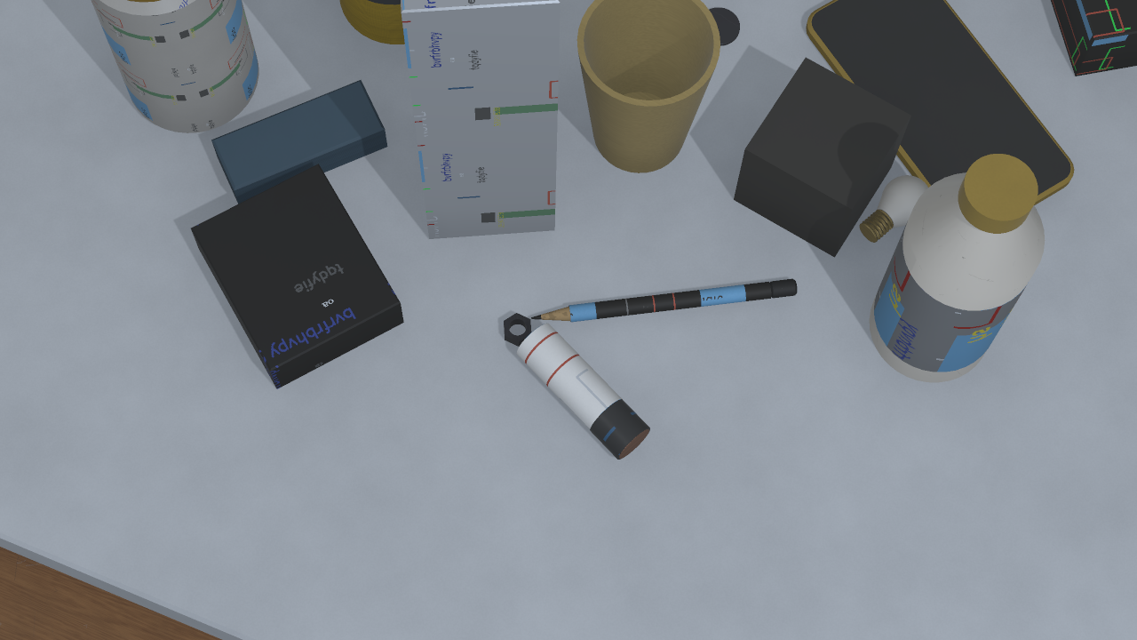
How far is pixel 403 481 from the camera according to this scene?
3.055ft

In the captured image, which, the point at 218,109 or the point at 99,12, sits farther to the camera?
the point at 218,109

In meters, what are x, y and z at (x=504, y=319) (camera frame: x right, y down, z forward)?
(-0.030, 0.000, 0.961)

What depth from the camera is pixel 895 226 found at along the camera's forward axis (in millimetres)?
968

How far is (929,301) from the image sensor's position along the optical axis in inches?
34.32

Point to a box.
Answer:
(485, 112)

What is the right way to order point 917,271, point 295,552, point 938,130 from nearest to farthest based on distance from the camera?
point 917,271 → point 295,552 → point 938,130

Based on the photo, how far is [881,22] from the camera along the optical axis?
101.2cm

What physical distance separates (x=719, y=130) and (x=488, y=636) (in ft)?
0.909

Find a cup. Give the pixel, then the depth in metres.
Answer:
(646, 69), 0.983 metres

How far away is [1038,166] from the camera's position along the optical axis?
985 millimetres

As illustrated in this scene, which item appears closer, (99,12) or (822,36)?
(99,12)

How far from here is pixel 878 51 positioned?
1006 mm

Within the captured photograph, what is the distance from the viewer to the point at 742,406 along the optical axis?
0.947 metres

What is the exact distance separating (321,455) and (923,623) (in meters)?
0.286

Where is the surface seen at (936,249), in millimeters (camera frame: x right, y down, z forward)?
(155, -30, 846)

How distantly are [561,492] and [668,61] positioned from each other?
8.45 inches

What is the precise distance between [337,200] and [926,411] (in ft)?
0.969

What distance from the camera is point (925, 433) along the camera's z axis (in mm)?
944
